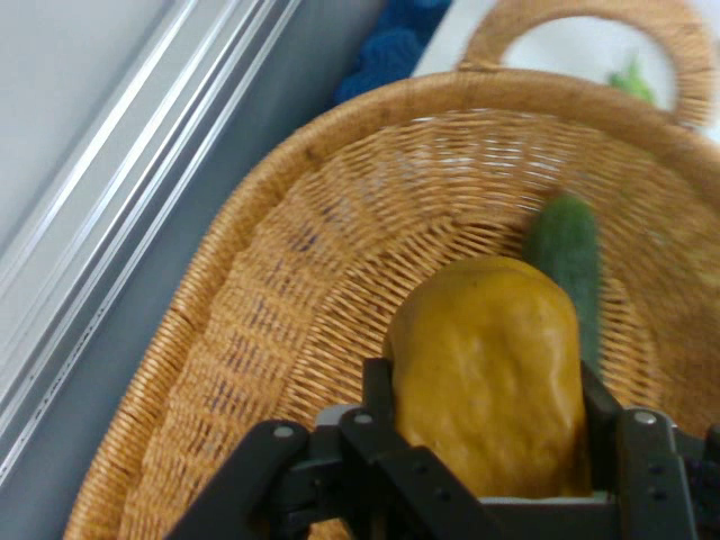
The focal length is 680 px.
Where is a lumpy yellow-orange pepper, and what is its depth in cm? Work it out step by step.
Position in the image: (480, 342)
Endpoints: (393, 388), (579, 372)
Apparent size = √((579 − 393)² + (388 − 372)²) = 187 px
Physical size ≈ 4.2 cm
Depth = focal length × physical size / apparent size = 680 × 4.2 / 187 = 15.3 cm
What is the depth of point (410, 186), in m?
0.351
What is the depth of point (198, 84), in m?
0.494
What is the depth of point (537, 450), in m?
0.146
